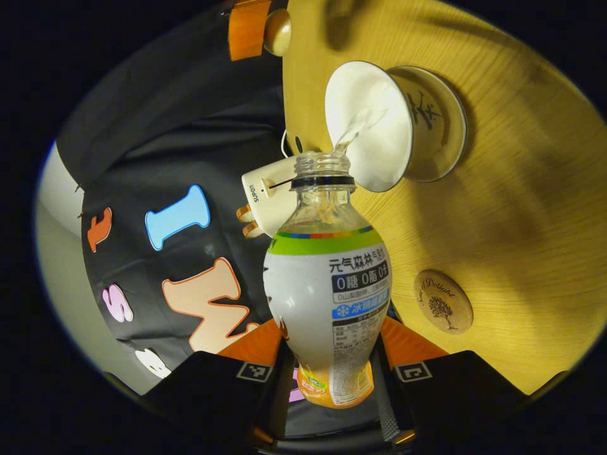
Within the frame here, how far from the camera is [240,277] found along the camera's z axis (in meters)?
0.632

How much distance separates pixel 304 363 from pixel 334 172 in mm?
121

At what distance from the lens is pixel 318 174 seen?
0.315 feet

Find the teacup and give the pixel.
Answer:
(374,131)

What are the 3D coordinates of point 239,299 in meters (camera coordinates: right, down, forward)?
(-0.220, 0.267, 0.611)

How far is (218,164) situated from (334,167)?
0.720 metres

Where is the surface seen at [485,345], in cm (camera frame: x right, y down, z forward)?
(18.2, 14.3, 10.9)

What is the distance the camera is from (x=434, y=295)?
0.182m

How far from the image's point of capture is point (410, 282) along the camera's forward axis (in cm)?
24.3

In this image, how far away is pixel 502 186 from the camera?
7.4 centimetres

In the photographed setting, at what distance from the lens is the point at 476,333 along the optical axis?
125 mm

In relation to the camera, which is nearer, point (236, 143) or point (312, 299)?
point (312, 299)

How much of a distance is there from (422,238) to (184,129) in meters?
0.982

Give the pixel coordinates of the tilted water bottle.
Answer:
(326,284)

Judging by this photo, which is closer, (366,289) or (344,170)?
(366,289)

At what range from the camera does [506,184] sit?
71mm

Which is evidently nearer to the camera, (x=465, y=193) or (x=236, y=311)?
(x=465, y=193)

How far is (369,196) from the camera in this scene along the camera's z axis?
27.2 cm

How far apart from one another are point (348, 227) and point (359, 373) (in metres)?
0.108
